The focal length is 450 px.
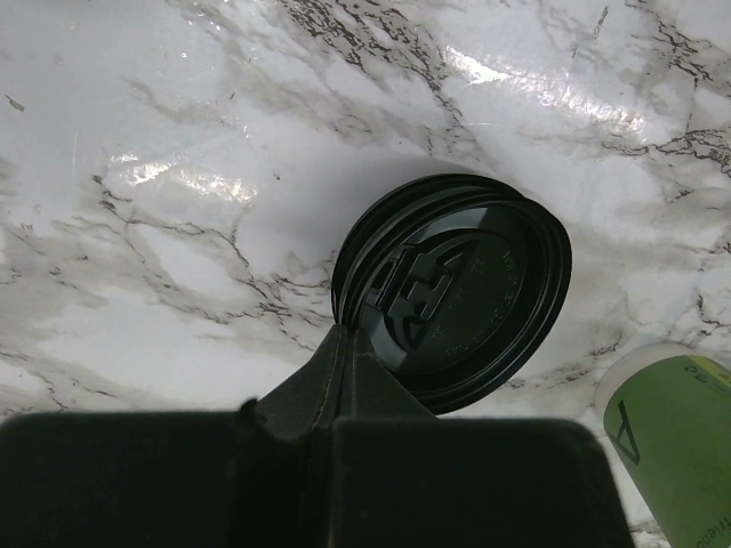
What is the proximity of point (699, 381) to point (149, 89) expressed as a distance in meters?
0.257

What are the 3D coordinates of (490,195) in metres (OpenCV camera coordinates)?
(0.044, -0.030, 0.161)

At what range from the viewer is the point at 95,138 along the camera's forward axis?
0.526ft

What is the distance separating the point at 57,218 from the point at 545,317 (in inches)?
7.91

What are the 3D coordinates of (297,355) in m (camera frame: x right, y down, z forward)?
(-0.034, 0.036, 0.214)

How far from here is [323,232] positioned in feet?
0.609

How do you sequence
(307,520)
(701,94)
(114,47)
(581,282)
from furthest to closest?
(581,282), (701,94), (114,47), (307,520)

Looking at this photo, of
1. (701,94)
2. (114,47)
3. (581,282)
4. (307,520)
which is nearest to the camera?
(307,520)

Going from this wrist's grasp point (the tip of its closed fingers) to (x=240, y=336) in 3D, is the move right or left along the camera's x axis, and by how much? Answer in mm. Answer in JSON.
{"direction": "left", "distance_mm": 53}

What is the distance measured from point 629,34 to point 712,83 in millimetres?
42

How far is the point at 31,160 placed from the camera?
0.162 meters

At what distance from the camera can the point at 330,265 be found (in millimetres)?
193

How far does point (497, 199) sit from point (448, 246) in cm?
2.4

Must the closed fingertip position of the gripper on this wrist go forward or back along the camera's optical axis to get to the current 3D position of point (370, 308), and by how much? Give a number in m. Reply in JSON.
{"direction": "forward", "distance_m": 0.023}

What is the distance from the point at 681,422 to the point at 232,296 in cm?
20.1

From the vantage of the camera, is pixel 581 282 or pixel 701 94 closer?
pixel 701 94

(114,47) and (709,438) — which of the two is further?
(709,438)

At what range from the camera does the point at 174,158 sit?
166mm

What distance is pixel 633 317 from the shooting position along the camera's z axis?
0.223 m

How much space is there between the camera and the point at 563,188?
0.187 m

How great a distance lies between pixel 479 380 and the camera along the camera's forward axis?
0.197 metres

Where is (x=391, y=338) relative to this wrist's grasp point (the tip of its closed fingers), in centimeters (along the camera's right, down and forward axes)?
(1.6, 0.5, 3.3)

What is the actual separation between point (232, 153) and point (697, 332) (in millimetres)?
244

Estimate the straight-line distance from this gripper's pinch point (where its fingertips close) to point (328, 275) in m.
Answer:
0.052

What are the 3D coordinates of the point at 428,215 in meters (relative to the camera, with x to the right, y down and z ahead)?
(0.021, -0.022, 0.157)

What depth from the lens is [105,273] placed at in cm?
18.5

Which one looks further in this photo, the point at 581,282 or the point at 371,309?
the point at 581,282
